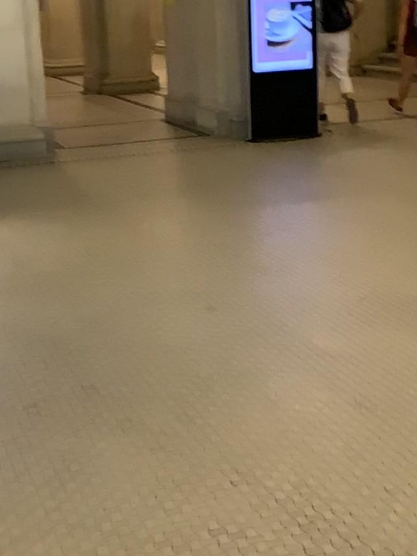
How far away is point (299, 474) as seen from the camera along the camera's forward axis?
125 inches

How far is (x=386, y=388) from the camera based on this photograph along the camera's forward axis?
12.5ft

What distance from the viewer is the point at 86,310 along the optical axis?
476cm

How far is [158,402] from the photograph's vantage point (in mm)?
3756

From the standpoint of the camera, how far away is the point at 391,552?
8.97 feet
